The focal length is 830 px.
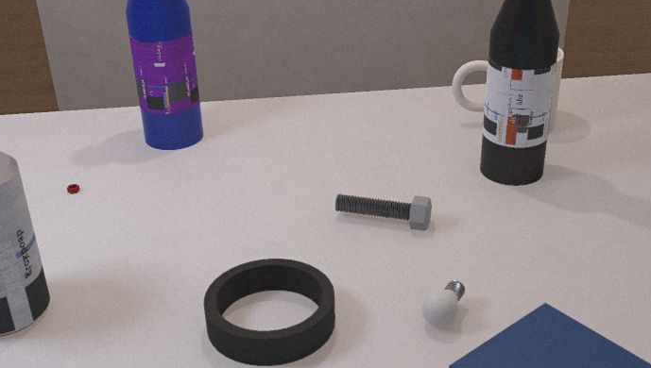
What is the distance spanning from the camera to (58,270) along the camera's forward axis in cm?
67.2

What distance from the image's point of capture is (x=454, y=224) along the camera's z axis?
2.344 ft

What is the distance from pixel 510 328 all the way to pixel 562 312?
0.04 m

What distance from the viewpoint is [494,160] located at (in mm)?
765

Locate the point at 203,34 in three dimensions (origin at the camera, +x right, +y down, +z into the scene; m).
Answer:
(-0.181, -0.223, 1.248)

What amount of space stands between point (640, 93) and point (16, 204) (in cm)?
68.6

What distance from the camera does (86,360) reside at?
1.898 feet

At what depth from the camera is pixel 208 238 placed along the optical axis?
706mm

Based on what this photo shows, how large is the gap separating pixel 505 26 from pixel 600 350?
288 millimetres

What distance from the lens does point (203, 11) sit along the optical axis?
123.1cm

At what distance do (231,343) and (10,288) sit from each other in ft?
0.52

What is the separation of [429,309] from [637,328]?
0.15 metres

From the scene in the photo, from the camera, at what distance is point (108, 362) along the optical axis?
0.58 metres

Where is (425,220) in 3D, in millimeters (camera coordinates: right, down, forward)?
(84, 30, 695)

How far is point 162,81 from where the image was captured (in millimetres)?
810

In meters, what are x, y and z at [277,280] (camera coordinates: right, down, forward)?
(-0.037, 0.074, 0.636)

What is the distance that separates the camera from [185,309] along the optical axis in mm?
624
